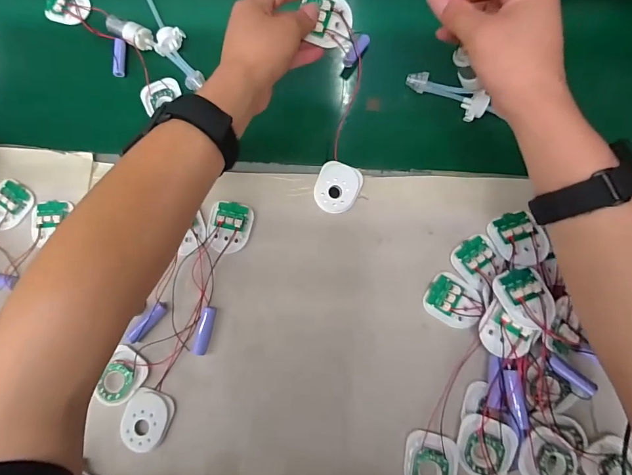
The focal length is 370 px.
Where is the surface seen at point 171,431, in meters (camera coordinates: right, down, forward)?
(-0.151, 0.200, 0.386)

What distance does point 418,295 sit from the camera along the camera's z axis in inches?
16.46

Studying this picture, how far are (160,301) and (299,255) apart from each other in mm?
159

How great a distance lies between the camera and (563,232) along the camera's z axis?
0.998 feet

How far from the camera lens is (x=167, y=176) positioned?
0.744 feet

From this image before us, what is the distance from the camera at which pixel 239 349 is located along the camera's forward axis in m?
0.407

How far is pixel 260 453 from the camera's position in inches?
15.56

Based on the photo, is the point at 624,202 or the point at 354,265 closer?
the point at 624,202

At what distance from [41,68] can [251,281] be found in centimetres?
49.0

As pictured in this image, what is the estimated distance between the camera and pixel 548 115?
28.4cm

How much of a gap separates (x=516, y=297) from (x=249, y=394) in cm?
28.7

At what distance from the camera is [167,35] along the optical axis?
1.424 ft

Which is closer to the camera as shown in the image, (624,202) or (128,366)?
(624,202)

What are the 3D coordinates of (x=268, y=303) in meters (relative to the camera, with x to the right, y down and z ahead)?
(-0.056, 0.073, 0.419)

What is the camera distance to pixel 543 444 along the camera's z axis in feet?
1.244

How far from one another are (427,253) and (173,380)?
1.003 ft

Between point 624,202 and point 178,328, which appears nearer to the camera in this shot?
point 624,202

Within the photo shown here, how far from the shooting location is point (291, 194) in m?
0.422

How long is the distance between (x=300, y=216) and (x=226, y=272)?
0.344ft

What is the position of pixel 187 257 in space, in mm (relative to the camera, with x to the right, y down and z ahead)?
(-144, 21, 402)

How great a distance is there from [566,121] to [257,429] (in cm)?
39.5
